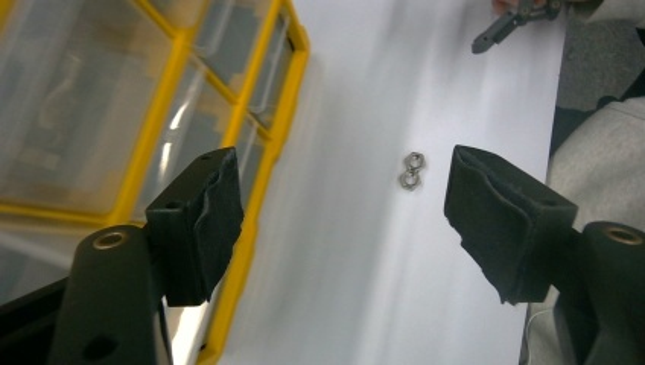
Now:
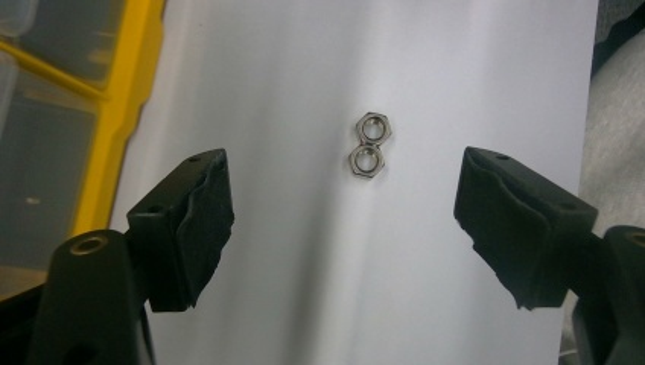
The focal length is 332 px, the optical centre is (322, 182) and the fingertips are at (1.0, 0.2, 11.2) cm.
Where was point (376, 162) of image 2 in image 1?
[416, 180]
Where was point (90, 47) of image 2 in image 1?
[264, 113]
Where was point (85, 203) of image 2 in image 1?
[251, 207]
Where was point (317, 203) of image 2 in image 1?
[380, 202]
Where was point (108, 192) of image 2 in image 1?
[261, 199]
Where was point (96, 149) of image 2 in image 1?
[262, 165]
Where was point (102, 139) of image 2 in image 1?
[265, 161]
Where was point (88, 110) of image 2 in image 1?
[261, 144]
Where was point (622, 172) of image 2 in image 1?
[581, 195]
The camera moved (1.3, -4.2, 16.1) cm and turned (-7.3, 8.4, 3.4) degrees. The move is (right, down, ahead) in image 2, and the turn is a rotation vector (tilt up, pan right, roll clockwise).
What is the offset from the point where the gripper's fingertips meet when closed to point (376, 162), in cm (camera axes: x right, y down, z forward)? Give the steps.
Same point in image 1: (416, 180)
Lens distortion: small
Without the rotation = (416, 180) rotated by (7.3, -8.4, -3.4) degrees = (364, 134)
Parallax in y = 134 - 162 = -28 px
Pixels from centre = 134 - 182 = -48 px
Depth = (focal length * move down - pixels from centre * move ahead) / parallax = (332 * (-4.2) - (-48) * 16.1) / (-28) = (-1394.4 - (-772.8)) / (-28) = -621.6 / (-28) = 22.2 cm
Right of the camera = (x - centre x) * depth / focal length = (376 - 322) * 22.2 / 332 = 3.6 cm
Down from the camera = (y - centre y) * depth / focal length = (162 - 182) * 22.2 / 332 = -1.3 cm
From the fingertips = (right, down, depth) - fingertips = (3.6, -1.3, 22.2) - (1.0, 0.2, 11.2) = (2.6, -1.5, 11.0) cm
Between the fingers? no
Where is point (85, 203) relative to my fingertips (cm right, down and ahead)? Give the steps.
Same point in image 1: (251, 207)
Lens distortion: small
Without the rotation = (251, 207) rotated by (7.3, -8.4, -3.4) degrees = (199, 171)
Parallax in x = 199 - 85 = 114 px
Pixels from centre = 199 - 322 = -123 px
Depth = (focal length * move right - pixels from centre * move ahead) / parallax = (332 * 1.3 - (-123) * 16.1) / 114 = (431.6 - (-1980.3)) / 114 = 2411.9 / 114 = 21.2 cm
Right of the camera = (x - centre x) * depth / focal length = (85 - 322) * 21.2 / 332 = -15.1 cm
Down from the camera = (y - centre y) * depth / focal length = (203 - 182) * 21.2 / 332 = 1.3 cm
From the fingertips = (right, down, depth) - fingertips = (-15.1, 1.3, 21.2) - (1.0, 0.2, 11.2) = (-16.1, 1.1, 10.0) cm
Between the fingers? no
